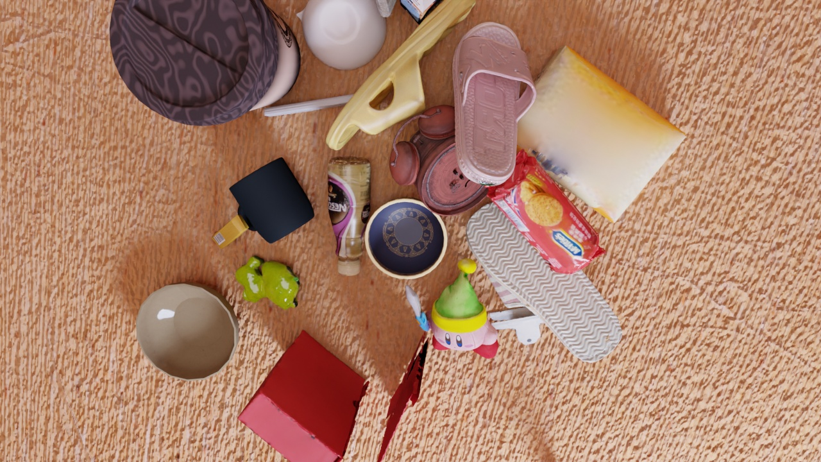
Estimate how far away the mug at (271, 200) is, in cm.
82.9
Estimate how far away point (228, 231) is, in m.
0.836
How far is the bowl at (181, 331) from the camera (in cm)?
88.7
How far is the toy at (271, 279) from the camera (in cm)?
87.2
